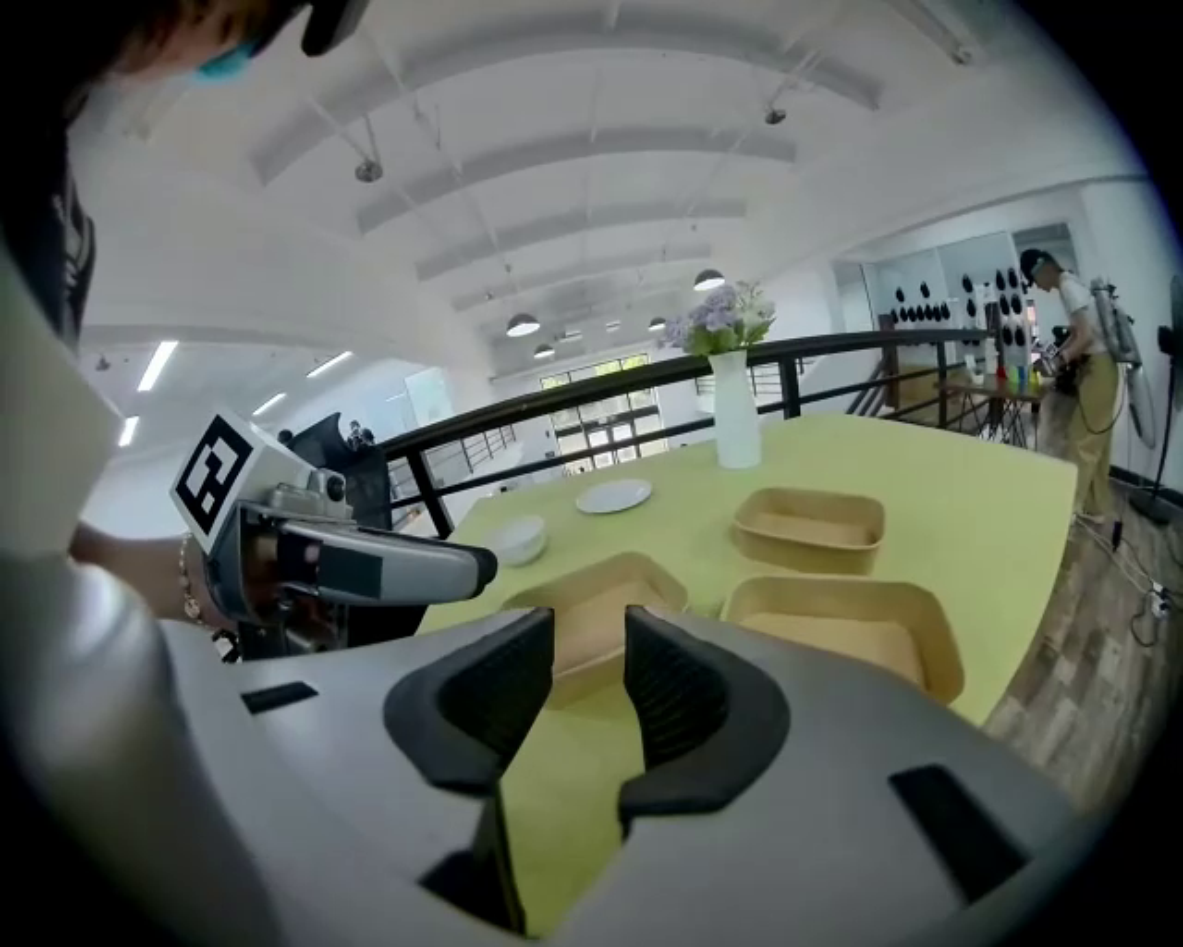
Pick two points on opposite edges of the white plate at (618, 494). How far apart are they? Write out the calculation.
Real span ≈ 15.3 cm
Edges: (576, 502), (651, 491)
Apparent span = sqrt((651 - 576)^2 + (502 - 491)^2) = 76 px
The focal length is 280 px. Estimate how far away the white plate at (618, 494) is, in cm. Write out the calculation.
Depth = focal length * real span / apparent span = 280 * 15.3 / 76 = 56.4 cm
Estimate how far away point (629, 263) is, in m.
4.304
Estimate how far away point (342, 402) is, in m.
4.015
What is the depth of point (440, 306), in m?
4.182
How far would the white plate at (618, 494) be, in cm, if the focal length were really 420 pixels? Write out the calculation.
Depth = focal length * real span / apparent span = 420 * 15.3 / 76 = 84.6 cm
